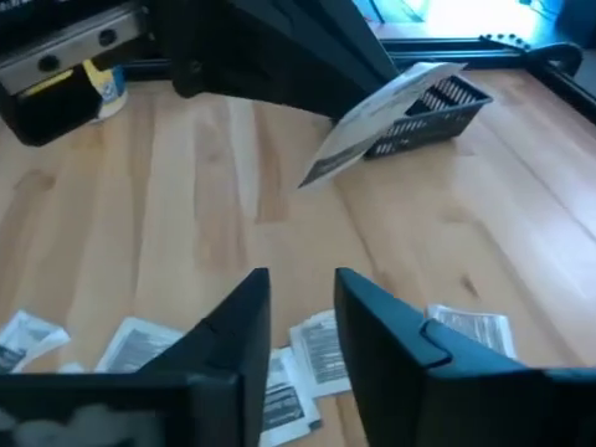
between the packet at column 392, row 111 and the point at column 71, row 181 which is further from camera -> Between the packet at column 392, row 111 and the point at column 71, row 181, the more distant from the lens is the point at column 71, row 181.
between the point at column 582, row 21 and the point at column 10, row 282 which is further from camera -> Between the point at column 582, row 21 and the point at column 10, row 282, the more distant from the lens is the point at column 582, row 21.
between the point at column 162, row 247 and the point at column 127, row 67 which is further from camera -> Between the point at column 162, row 247 and the point at column 127, row 67, the more distant from the lens is the point at column 127, row 67.
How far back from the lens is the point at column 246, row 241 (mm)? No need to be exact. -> From where the picture was taken, the point at column 246, row 241 is about 343 mm away.
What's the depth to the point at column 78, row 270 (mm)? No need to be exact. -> From the viewpoint of this photo, the point at column 78, row 270 is 307 mm away.
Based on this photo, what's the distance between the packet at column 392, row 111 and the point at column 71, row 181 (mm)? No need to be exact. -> As the crow flies, the packet at column 392, row 111 to the point at column 71, row 181 is 364 mm.
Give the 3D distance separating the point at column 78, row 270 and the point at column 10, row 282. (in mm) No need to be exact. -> The estimated distance from the point at column 10, row 282 to the point at column 78, row 270 is 50 mm.
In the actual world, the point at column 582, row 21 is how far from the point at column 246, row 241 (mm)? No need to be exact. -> Straight-line distance, the point at column 582, row 21 to the point at column 246, row 241: 3618 mm.
